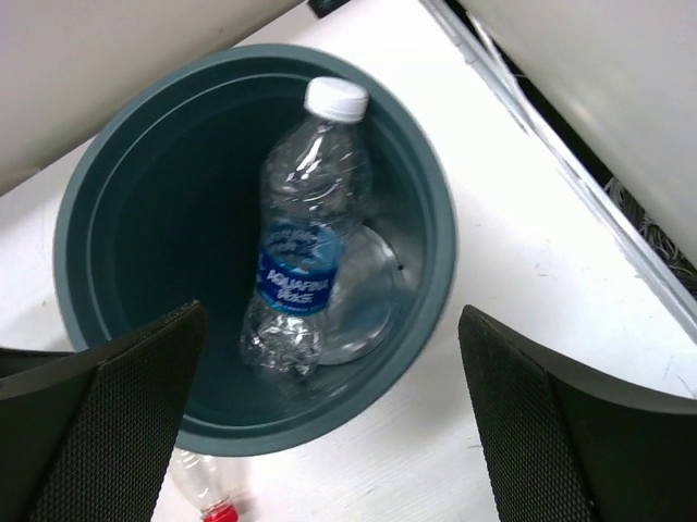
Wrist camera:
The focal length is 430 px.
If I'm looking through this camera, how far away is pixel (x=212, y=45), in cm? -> ~55.8 centimeters
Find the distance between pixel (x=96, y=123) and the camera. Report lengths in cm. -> ~56.3 centimeters
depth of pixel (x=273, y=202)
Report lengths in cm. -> ~25.0 centimeters
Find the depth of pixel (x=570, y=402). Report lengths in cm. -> ~7.5 centimeters
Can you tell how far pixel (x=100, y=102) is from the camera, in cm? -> ~54.0 centimeters
